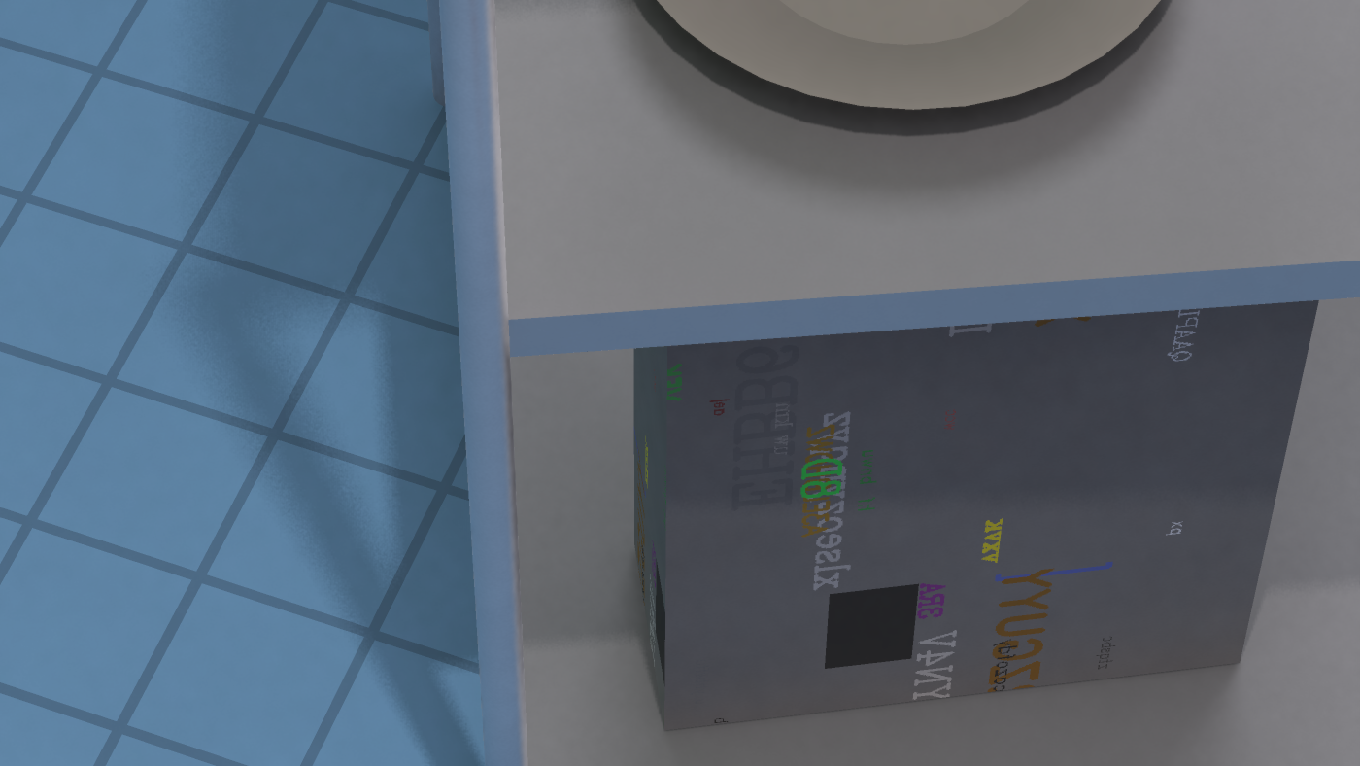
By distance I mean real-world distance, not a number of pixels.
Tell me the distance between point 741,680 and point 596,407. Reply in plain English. Best guess: 0.12 m.
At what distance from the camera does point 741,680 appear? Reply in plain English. I'd estimate 1.18 m.
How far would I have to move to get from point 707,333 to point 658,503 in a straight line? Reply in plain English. It comes to 0.15 m.
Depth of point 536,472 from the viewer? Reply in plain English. Looks like 1.25 m.
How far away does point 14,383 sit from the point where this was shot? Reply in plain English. Its depth is about 1.29 m.
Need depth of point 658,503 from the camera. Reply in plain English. The depth is 1.13 m.
